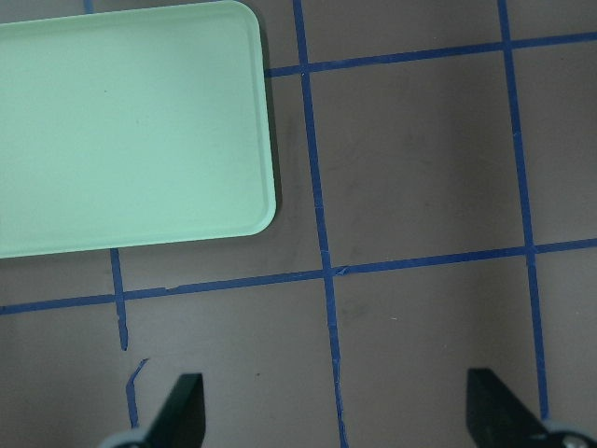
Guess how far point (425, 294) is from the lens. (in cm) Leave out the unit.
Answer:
50.8
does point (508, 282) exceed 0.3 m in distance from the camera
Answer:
yes
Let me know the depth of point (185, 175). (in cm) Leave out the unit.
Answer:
50.3
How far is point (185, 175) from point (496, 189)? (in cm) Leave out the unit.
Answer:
36.3
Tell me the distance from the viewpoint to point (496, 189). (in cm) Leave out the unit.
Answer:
50.4
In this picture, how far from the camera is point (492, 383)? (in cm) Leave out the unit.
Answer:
13.2
